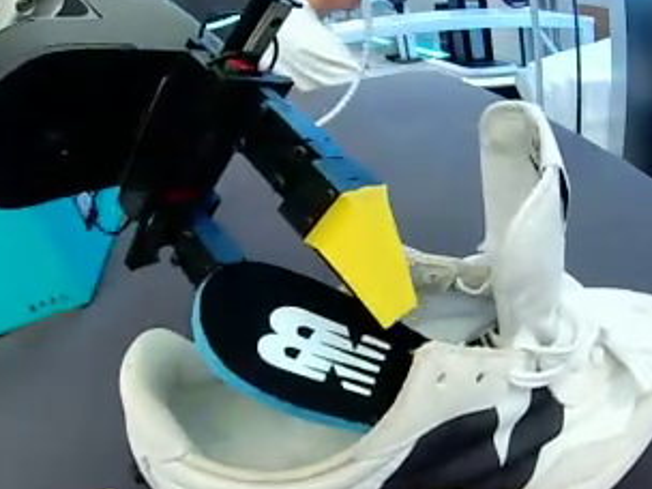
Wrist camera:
### which of the shoe at (550, 384) and the point at (106, 374) does the camera see from farther away
(1) the point at (106, 374)
(2) the shoe at (550, 384)
1

### which of the point at (247, 7) and the point at (552, 453) does the camera see from farther away
(1) the point at (247, 7)
(2) the point at (552, 453)
2

### which of the point at (378, 288) and the point at (211, 245) does the camera see from farther away
(1) the point at (378, 288)
(2) the point at (211, 245)
2

